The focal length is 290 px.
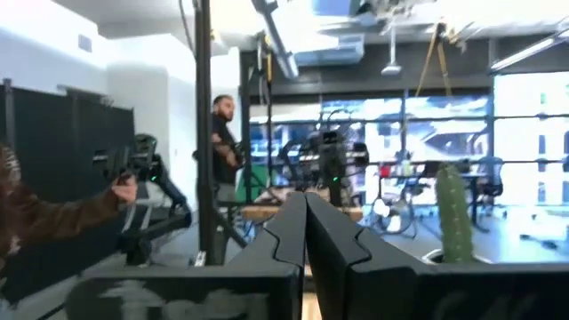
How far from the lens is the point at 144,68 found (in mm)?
3791

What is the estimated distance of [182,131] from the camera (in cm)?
402.6

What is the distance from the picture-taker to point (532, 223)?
157.17 inches

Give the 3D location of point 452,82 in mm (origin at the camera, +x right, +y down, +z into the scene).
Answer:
(2604, -1173, 4409)

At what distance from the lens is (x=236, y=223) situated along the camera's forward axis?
2.072 meters

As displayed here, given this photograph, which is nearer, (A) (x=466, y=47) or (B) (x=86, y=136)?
(B) (x=86, y=136)

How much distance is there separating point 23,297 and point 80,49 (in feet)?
8.743

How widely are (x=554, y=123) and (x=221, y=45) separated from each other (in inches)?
197.79

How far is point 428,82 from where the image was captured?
4.484 metres

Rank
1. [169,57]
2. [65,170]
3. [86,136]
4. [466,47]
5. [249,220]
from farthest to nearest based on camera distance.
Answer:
[466,47]
[169,57]
[86,136]
[65,170]
[249,220]

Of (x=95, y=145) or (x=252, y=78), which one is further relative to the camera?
(x=252, y=78)

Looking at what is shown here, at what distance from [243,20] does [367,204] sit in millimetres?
3097

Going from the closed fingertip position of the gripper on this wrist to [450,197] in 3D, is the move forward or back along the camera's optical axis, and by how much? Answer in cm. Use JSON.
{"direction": "forward", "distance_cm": 55.5}

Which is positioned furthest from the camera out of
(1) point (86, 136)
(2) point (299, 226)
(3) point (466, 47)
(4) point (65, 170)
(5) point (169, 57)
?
(3) point (466, 47)

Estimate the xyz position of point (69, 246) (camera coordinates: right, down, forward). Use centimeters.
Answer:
(-205.0, 84.6, 276.1)

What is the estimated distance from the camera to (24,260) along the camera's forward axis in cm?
235.0

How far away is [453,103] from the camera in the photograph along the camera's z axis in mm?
4449

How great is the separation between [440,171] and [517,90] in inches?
191.57

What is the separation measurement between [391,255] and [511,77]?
218.49 inches

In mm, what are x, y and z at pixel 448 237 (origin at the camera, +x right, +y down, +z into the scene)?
(386, 184, 670)

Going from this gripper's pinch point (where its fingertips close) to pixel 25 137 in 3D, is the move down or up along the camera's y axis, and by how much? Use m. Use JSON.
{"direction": "up", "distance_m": 0.188}

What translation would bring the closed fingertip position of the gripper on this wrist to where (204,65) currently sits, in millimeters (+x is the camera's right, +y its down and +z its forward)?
(-242, -295, 748)

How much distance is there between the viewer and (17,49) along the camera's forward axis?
2.714 meters

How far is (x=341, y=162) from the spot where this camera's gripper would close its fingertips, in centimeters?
63.4

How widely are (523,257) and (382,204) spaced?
1.620 meters

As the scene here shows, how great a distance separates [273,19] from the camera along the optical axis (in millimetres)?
3035

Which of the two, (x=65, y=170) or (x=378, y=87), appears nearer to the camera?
(x=65, y=170)
